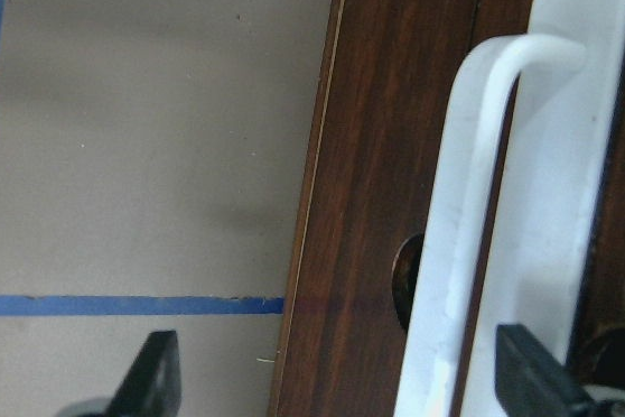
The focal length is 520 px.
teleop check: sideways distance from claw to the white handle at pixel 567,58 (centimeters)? right: 5.6
